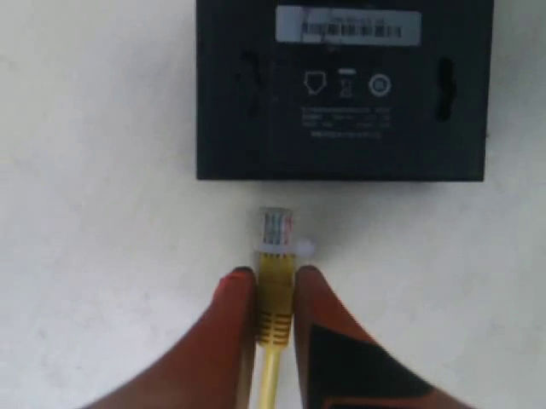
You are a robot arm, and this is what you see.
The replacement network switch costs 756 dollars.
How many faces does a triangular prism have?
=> Five faces
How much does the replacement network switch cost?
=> The replacement network switch costs 756 dollars.
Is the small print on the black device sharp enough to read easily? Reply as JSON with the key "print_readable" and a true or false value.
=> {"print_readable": false}
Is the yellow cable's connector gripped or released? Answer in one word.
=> Gripped
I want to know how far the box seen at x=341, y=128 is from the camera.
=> Measured from the camera, the box seen at x=341, y=128 is 11.8 centimetres away.
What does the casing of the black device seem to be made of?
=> The casing seems to be made of plastic.
